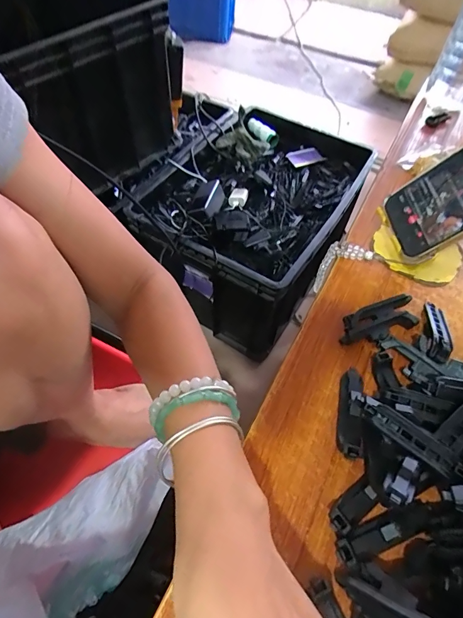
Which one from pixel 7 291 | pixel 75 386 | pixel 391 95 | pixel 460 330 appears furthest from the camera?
pixel 391 95

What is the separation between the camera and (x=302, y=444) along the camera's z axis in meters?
0.287

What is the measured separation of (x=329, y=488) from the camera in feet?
0.883

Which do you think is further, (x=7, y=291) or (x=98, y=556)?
(x=98, y=556)

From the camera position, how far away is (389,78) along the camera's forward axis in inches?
72.09

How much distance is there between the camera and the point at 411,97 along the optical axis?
178.7cm

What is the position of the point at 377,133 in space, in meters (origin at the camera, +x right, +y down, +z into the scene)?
(0.620, -0.746, 1.613)

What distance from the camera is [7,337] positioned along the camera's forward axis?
19.0 cm

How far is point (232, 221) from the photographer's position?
0.833m

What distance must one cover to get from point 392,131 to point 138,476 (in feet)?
5.578

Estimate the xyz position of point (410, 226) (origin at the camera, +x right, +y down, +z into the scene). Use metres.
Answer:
(0.174, -0.080, 0.369)

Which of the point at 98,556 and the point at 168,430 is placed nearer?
the point at 168,430

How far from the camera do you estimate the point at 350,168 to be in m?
1.065

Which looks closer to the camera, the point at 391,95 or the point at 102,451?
the point at 102,451

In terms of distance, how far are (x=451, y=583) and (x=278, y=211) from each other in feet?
2.753

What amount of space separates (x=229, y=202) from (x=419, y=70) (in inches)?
57.59

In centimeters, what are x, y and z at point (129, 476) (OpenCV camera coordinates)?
(-10.0, 16.4, 37.1)

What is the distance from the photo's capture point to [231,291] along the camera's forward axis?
99.8 cm

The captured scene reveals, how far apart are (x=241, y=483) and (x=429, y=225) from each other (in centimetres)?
28.5

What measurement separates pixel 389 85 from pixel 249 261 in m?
1.555

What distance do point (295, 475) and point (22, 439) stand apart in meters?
0.278

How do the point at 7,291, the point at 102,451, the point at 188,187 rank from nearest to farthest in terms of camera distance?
the point at 7,291
the point at 102,451
the point at 188,187

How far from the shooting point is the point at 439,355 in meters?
0.313
